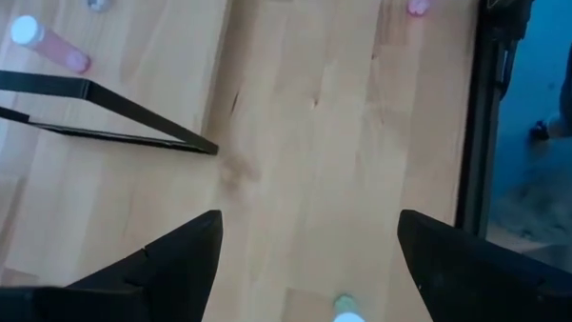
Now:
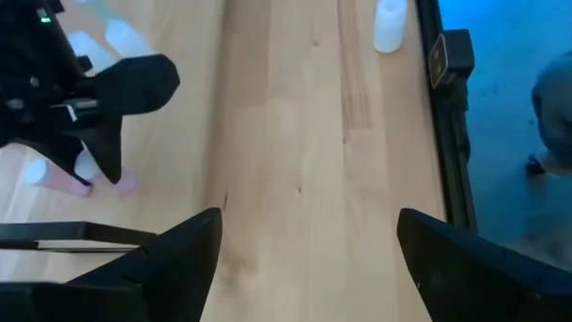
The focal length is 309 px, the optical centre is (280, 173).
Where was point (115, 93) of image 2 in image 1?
moved
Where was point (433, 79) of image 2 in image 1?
[490, 0]
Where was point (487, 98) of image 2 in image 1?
hidden
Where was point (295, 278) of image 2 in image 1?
[297, 191]
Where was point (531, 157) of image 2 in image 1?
[539, 122]
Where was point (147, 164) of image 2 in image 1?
[154, 46]
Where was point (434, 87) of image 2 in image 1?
[489, 8]
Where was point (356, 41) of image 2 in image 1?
out of view
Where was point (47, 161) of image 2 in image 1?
[37, 20]
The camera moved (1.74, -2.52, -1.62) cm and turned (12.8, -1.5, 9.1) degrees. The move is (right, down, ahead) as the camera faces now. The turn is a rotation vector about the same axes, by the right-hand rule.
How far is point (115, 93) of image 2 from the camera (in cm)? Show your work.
Match in image 1: it moved, so can't triangulate
Estimated depth ≈ 20.8 cm
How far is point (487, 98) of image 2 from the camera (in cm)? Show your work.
Match in image 1: hidden, so can't triangulate
Estimated depth ≈ 116.2 cm
